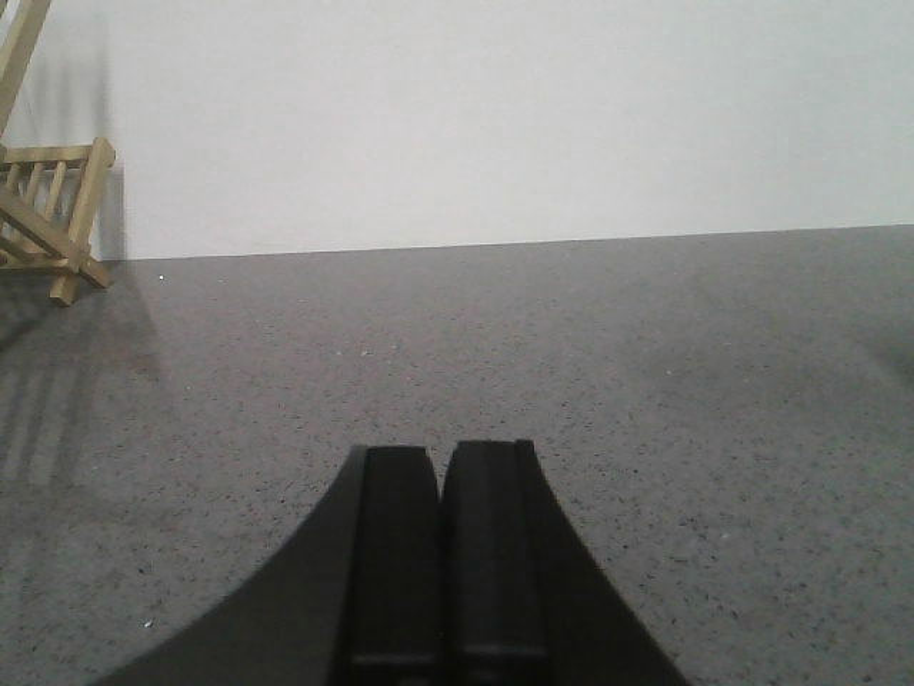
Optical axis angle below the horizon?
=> about 24°
